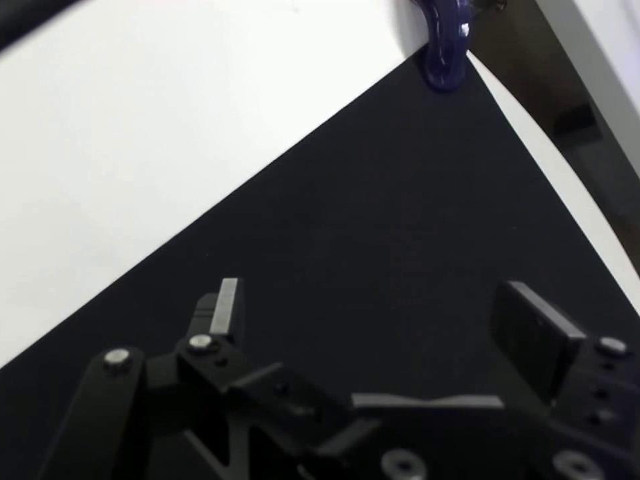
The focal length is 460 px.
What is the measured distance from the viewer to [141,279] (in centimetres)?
25.5

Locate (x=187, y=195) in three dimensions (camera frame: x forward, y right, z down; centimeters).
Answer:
(26.5, -7.9, -2.6)

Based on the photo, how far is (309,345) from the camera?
0.938 feet

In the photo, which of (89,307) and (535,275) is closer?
(89,307)

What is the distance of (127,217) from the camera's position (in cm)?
25.4

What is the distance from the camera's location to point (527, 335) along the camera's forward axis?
142 mm

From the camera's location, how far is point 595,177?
1.283 feet

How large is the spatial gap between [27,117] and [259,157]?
13.2 cm

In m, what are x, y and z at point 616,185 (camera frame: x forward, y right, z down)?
(0.390, 0.236, -0.044)

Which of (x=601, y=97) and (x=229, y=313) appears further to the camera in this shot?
(x=601, y=97)

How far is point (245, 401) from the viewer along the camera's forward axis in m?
0.089

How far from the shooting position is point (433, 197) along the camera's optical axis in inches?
12.47

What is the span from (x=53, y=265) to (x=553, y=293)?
0.332 metres

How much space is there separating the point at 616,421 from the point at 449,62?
0.890ft

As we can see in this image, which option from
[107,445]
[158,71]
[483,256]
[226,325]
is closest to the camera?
[107,445]

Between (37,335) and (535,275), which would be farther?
(535,275)

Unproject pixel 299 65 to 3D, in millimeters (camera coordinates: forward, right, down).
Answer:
(290, -13, -111)

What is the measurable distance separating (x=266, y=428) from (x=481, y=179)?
0.284 meters

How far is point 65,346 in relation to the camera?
0.791ft

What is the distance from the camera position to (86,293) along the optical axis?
0.805 ft

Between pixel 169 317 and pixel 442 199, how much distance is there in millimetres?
194

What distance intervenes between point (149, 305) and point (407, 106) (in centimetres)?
21.0

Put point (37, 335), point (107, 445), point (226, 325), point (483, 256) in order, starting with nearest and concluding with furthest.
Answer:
point (107, 445) → point (226, 325) → point (37, 335) → point (483, 256)
